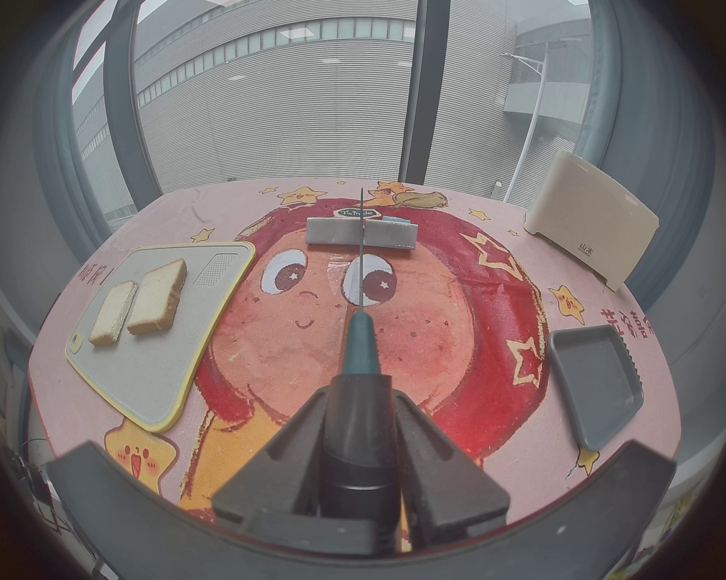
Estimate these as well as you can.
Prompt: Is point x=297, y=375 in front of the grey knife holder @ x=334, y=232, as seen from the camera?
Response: Yes

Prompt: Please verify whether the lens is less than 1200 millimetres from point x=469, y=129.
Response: Yes

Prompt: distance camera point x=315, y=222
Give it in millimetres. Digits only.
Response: 191

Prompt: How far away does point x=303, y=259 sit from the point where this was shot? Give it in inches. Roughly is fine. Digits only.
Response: 7

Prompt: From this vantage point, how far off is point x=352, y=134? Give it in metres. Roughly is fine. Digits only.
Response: 0.66

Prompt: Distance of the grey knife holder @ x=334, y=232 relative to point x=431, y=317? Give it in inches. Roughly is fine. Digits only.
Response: 5

